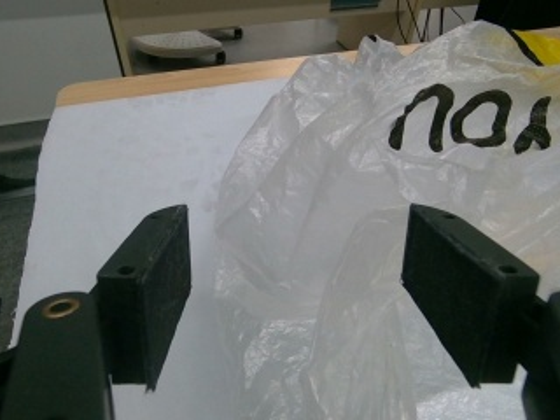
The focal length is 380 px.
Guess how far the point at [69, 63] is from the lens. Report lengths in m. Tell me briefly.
About 1.231 m.
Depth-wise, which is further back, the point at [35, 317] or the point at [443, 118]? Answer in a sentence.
The point at [443, 118] is the more distant one.
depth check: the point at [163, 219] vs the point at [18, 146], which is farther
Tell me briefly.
The point at [18, 146], I'd say.
